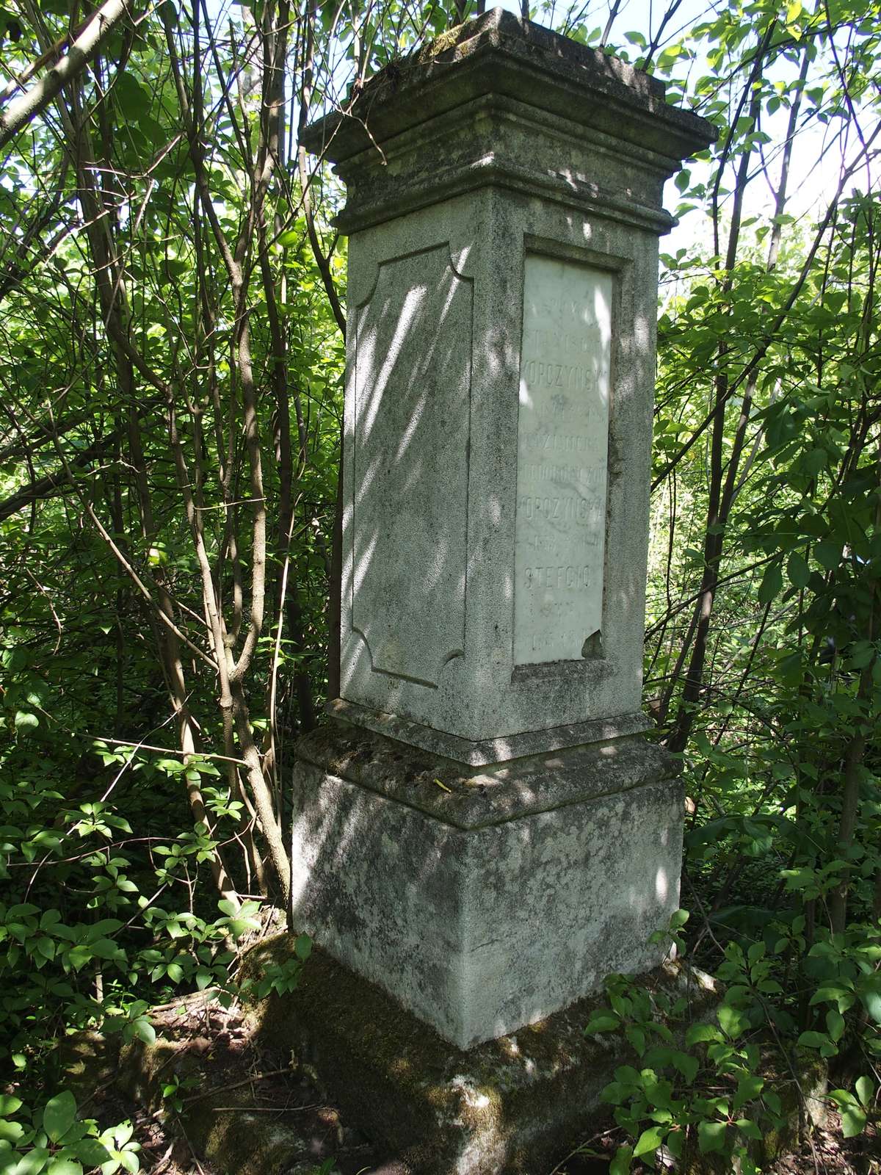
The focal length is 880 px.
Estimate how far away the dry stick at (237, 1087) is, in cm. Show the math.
Endpoints: (185, 1101), (288, 1070)
Actual size ≈ 28.3 cm
Apparent size = √((288 - 185)² + (1101 - 1070)²) = 108 px
Distance from the camera = focal length · actual size / apparent size = 880 · 28.3 / 108 = 230.6 cm
